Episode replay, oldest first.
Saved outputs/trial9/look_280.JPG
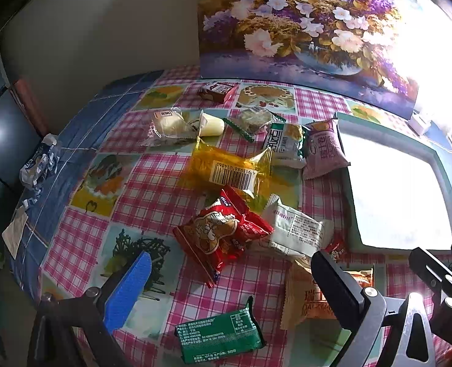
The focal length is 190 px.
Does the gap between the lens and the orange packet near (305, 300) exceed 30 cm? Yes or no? no
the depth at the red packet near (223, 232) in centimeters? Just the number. 16.5
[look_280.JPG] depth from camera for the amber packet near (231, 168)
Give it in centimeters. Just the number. 19.8
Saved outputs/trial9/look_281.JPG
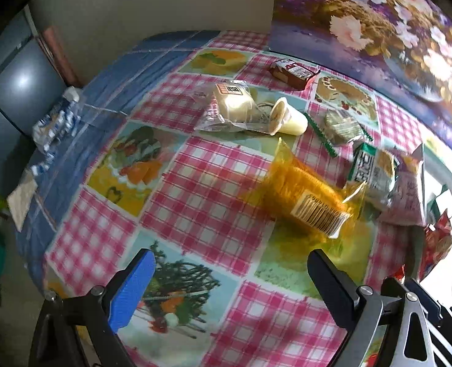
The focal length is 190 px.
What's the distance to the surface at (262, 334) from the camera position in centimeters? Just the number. 12.6
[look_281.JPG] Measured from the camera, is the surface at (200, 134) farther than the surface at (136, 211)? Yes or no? yes
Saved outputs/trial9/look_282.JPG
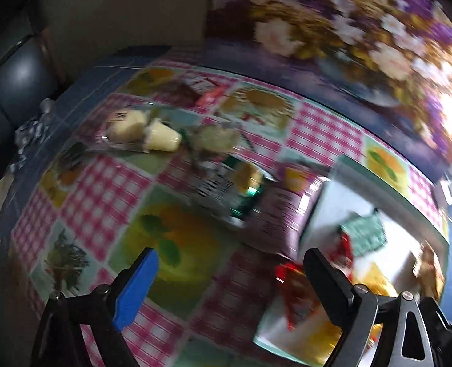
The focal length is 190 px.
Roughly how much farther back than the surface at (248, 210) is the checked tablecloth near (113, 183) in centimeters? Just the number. 4.7
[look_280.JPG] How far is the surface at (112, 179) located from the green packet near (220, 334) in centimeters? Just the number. 26.6
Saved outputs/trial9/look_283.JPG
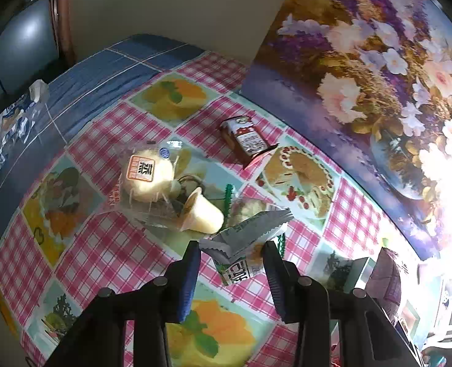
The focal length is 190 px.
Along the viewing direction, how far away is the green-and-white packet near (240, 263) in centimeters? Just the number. 11.3
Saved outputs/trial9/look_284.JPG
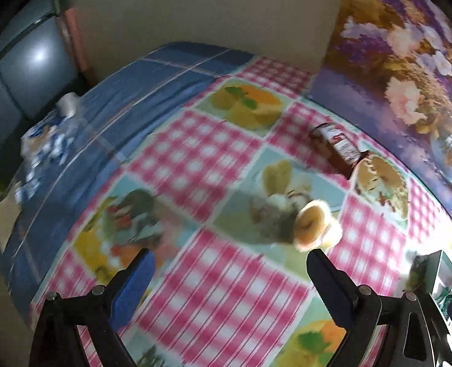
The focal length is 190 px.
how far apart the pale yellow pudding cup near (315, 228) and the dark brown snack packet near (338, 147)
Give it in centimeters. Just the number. 11.5
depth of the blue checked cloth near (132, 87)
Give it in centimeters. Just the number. 30.7
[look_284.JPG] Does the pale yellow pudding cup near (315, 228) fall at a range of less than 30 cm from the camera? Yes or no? yes
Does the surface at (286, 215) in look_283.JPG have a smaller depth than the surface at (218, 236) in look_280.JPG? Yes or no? yes
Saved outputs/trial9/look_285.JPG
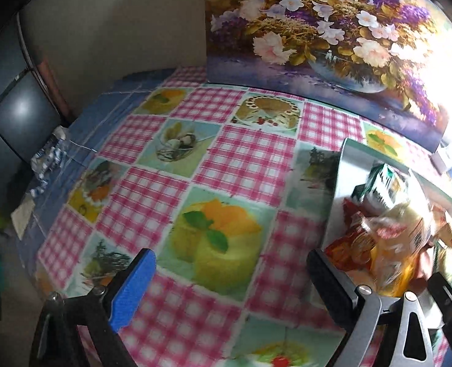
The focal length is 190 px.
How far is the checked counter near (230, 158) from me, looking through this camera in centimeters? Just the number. 27.3
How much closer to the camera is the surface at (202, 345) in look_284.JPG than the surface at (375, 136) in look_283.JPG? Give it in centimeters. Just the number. 10.0
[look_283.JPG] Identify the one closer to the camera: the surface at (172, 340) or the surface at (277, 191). surface at (172, 340)
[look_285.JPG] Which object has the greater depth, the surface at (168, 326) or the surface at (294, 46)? surface at (294, 46)
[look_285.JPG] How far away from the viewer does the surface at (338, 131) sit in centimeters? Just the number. 28.1
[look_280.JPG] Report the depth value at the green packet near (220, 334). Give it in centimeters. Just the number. 12.1
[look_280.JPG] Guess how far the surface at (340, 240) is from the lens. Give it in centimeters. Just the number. 17.8
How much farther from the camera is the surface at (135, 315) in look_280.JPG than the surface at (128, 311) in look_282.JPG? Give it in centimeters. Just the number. 9.0
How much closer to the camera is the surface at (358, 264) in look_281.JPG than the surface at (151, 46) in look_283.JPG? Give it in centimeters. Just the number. 22.7
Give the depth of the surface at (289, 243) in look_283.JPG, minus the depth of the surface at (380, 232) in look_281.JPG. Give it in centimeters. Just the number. 5.8
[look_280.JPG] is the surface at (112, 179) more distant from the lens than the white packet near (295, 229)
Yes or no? yes
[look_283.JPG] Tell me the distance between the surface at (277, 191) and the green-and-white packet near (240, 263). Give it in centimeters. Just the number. 14.3
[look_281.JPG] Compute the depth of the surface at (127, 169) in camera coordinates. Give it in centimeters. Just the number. 21.6
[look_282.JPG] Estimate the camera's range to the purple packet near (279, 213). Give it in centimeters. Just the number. 16.1
